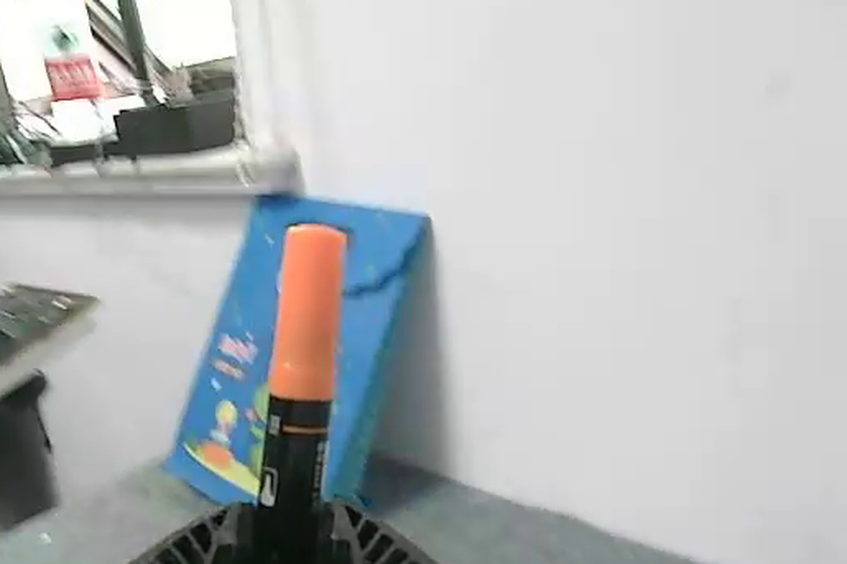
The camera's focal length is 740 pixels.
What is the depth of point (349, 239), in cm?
57.4
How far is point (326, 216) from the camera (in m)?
0.60
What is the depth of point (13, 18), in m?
1.47
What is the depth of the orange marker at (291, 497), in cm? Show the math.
Actual size ≈ 1.1 cm
Edges: (258, 494), (321, 500)
Size in the image = sqrt((321 - 258)^2 + (500 - 494)^2) = 63 px
Distance = focal length * actual size / size in the image = 740 * 1.1 / 63 = 12.9 cm
